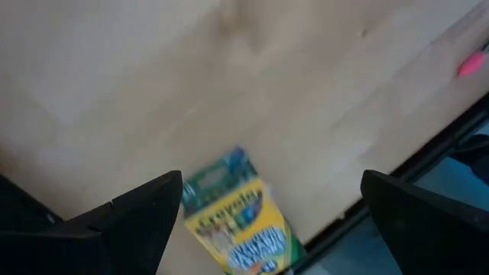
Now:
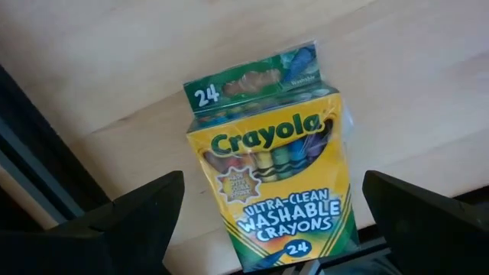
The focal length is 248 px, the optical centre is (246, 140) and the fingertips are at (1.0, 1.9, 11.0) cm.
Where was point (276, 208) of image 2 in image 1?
[246, 246]
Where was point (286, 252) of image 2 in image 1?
[263, 271]
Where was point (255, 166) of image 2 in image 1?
[227, 228]
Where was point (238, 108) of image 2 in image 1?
[208, 197]
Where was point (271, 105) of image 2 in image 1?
[226, 191]
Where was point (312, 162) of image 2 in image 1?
[258, 215]
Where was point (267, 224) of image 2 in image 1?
[245, 258]
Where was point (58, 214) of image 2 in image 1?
out of view
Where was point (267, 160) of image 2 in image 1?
[233, 223]
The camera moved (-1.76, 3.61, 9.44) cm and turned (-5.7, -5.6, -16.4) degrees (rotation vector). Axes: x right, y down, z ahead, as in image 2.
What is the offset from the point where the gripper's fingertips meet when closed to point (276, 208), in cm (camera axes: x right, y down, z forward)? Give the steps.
Match in image 1: (246, 246)
Lens distortion: small
With the camera's turn undone = (246, 246) rotated by (5.7, 5.6, 16.4) degrees = (244, 217)
Parallax in x = 244 - 276 = -32 px
Pixels from centre = 244 - 246 = -2 px
Depth = (focal length · move right - pixels from centre · move ahead) / parallax = (248 · (-1.76) - (-2) · 9.44) / (-32) = (-436.48 - (-18.88)) / (-32) = -417.6 / (-32) = 13.1 cm
Right of the camera = (x - centre x) · depth / focal length = (276 - 246) · 13.1 / 248 = 1.6 cm
Down from the camera = (y - centre y) · depth / focal length = (208 - 140) · 13.1 / 248 = 3.6 cm
Offset = (right, down, depth) - fingertips = (1.6, 3.6, 13.1) - (1.0, 1.9, 11.0) = (0.6, 1.7, 2.1) cm
Would the fingertips close on that exact spot? no
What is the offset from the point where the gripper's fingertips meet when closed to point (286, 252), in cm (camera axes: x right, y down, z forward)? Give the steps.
Match in image 1: (263, 271)
Lens distortion: small
With the camera's turn undone = (263, 271) rotated by (5.7, 5.6, 16.4) degrees = (253, 245)
Parallax in x = 253 - 286 = -33 px
Pixels from centre = 253 - 246 = 7 px
Depth = (focal length · move right - pixels from centre · move ahead) / parallax = (248 · (-1.76) - 7 · 9.44) / (-33) = (-436.48 - 66.08) / (-33) = -502.56 / (-33) = 15.2 cm
Right of the camera = (x - centre x) · depth / focal length = (286 - 246) · 15.2 / 248 = 2.5 cm
Down from the camera = (y - centre y) · depth / focal length = (252 - 140) · 15.2 / 248 = 6.9 cm
Offset = (right, down, depth) - fingertips = (2.5, 6.9, 15.2) - (1.0, 1.9, 11.0) = (1.5, 5.0, 4.2) cm
Would the fingertips close on that exact spot? no
